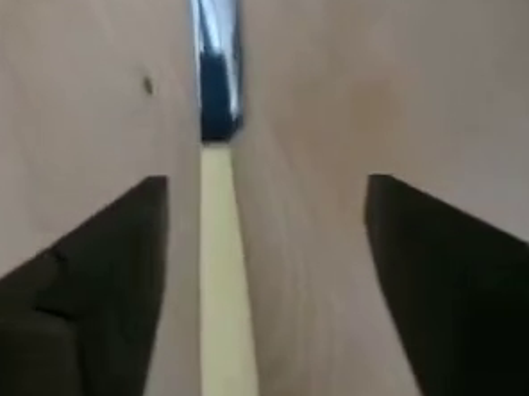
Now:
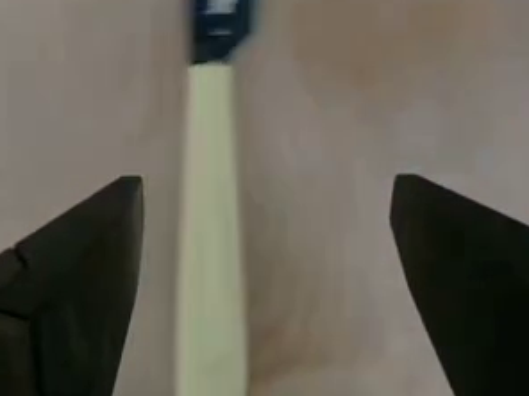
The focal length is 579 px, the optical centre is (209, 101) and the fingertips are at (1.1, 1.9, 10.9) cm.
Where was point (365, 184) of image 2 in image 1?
[341, 240]
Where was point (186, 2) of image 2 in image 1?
[198, 107]
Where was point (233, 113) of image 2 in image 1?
[234, 182]
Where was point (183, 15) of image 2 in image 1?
[195, 114]
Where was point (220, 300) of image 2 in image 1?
[236, 337]
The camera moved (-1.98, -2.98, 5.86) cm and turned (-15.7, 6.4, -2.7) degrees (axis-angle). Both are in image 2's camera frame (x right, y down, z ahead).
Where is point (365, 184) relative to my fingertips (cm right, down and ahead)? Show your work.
Same point in image 1: (341, 240)
Lens distortion: small
With the camera's turn undone = (341, 240) rotated by (15.7, -6.4, 2.7) degrees = (269, 82)
Parallax in y = 82 - 184 = -102 px
Pixels from centre = 82 - 101 = -19 px
Depth = (focal length * move down - pixels from centre * move ahead) / parallax = (579 * (-2.98) - (-19) * 5.86) / (-102) = (-1725.42 - (-111.34)) / (-102) = -1614.08 / (-102) = 15.8 cm
Right of the camera = (x - centre x) * depth / focal length = (365 - 209) * 15.8 / 579 = 4.3 cm
Down from the camera = (y - centre y) * depth / focal length = (184 - 101) * 15.8 / 579 = 2.3 cm
From the fingertips = (right, down, depth) - fingertips = (4.3, 2.3, 15.8) - (1.1, 1.9, 10.9) = (3.2, 0.4, 4.9) cm
Between the fingers? no
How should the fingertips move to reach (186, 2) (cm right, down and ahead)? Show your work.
Same point in image 1: (198, 107)
Lens distortion: small
With the camera's turn undone = (198, 107) rotated by (15.7, -6.4, 2.7) degrees = (135, -58)
Parallax in y = -58 - 2 = -60 px
Pixels from centre = -58 - 101 = -159 px
Depth = (focal length * move down - pixels from centre * move ahead) / parallax = (579 * (-2.98) - (-159) * 5.86) / (-60) = (-1725.42 - (-931.74)) / (-60) = -793.68 / (-60) = 13.2 cm
Right of the camera = (x - centre x) * depth / focal length = (186 - 209) * 13.2 / 579 = -0.5 cm
Down from the camera = (y - centre y) * depth / focal length = (2 - 101) * 13.2 / 579 = -2.3 cm
From the fingertips = (right, down, depth) - fingertips = (-0.5, -2.3, 13.2) - (1.1, 1.9, 10.9) = (-1.6, -4.2, 2.3) cm
Between the fingers? no
